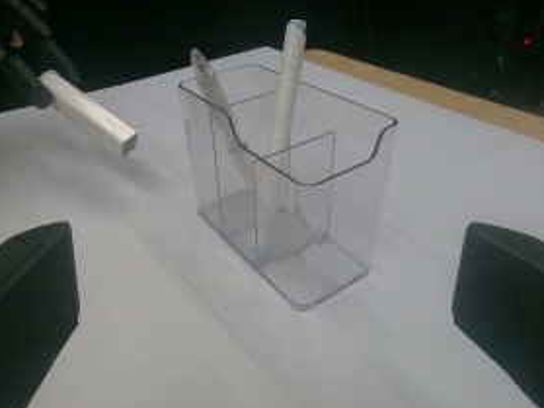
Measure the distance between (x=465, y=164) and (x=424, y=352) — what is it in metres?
0.206

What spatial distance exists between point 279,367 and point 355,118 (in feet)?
0.449

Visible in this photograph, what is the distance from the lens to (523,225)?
31.2cm

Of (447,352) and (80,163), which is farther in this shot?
(80,163)

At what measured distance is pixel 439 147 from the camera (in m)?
0.403

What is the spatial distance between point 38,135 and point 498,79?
181.1 centimetres

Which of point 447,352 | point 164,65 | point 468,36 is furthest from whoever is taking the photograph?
point 468,36

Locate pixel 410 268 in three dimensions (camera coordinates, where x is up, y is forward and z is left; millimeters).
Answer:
(-40, 276, -85)

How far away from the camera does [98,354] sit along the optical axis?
8.53 inches

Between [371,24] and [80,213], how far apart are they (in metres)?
1.420

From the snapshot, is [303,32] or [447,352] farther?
[303,32]

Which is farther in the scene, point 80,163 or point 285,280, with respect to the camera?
point 80,163

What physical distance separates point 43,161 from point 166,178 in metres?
0.135

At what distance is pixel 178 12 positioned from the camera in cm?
102.9

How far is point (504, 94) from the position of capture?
6.076 feet

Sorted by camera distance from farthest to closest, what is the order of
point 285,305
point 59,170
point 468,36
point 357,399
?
point 468,36
point 59,170
point 285,305
point 357,399

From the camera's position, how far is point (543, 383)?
78 mm

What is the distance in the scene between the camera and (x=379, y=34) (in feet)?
4.999

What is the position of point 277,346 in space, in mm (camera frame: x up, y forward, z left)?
(-76, 225, -3)

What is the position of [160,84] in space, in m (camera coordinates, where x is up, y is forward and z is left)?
(0.159, 0.554, 0.149)

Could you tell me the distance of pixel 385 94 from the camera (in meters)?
0.510

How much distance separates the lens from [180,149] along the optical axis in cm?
40.9

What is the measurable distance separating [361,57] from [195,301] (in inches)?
57.79
